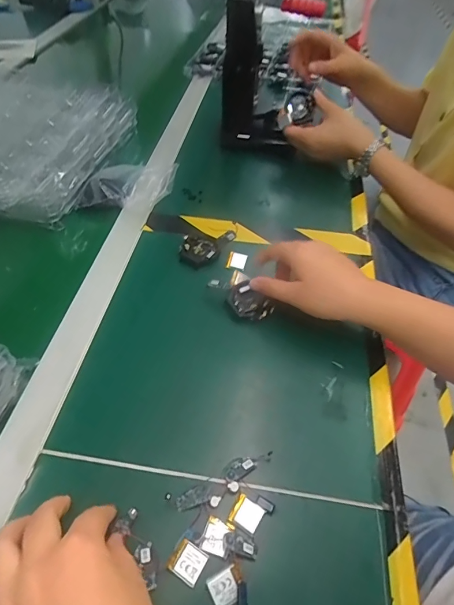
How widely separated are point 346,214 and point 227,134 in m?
0.233

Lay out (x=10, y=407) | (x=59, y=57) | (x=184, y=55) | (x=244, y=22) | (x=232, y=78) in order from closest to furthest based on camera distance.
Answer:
(x=10, y=407) → (x=244, y=22) → (x=232, y=78) → (x=59, y=57) → (x=184, y=55)

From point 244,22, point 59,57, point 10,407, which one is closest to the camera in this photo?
point 10,407

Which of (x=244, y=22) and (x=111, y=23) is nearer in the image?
(x=244, y=22)

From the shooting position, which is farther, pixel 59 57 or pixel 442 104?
pixel 59 57

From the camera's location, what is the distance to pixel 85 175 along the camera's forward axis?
565 mm

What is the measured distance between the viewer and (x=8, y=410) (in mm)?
356

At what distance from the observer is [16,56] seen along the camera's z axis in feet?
2.987

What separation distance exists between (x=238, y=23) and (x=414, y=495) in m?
1.157

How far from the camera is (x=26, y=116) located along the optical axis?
569 millimetres

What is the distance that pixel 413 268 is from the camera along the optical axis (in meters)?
0.705

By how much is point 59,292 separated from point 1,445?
30.4 centimetres

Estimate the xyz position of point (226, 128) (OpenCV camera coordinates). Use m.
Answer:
(0.000, -0.280, 0.629)

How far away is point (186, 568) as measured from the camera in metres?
0.274

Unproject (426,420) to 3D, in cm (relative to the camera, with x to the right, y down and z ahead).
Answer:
(57.6, 34.1, 112.8)

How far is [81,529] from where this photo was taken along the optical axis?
23.3cm

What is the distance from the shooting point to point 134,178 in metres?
0.541

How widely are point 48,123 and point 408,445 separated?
116.3 cm

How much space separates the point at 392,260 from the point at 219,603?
25.18 inches

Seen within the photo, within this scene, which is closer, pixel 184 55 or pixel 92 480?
pixel 92 480

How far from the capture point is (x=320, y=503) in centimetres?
31.0

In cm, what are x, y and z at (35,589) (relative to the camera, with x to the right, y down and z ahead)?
(-10.1, 15.1, 20.6)

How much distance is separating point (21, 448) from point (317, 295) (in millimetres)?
298
